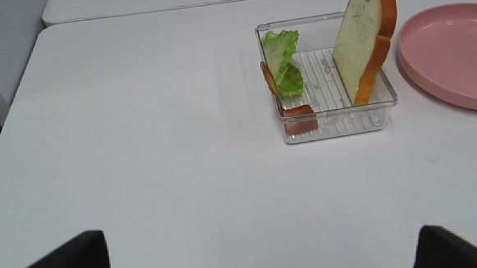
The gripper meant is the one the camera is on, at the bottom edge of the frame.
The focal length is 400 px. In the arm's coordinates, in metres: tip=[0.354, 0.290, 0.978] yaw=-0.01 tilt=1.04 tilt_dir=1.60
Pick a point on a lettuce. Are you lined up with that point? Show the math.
Lettuce: pixel (277, 45)
Where the gripper would land if lowered vertically: below the picture
Error right in the picture ≈ 0.015 m
Error up in the picture ≈ 0.378 m
Picture right, in the arm's axes = (cos(yaw), sin(yaw)) = (cos(-0.01), sin(-0.01)) = (1.000, -0.010)
Picture up, in the arm's axes = (-sin(yaw), cos(yaw)) = (0.010, 1.000)
Move = error right * picture right + error up * picture up = 0.015 * (1.000, -0.010) + 0.378 * (0.010, 1.000) = (0.019, 0.378) m
New position = tip + move = (0.354, 0.290) + (0.019, 0.378) = (0.373, 0.668) m
Length of the move = sqrt(0.019^2 + 0.378^2) = 0.378 m
Lined up (within 0.02 m)? 0.378 >= 0.02, so no
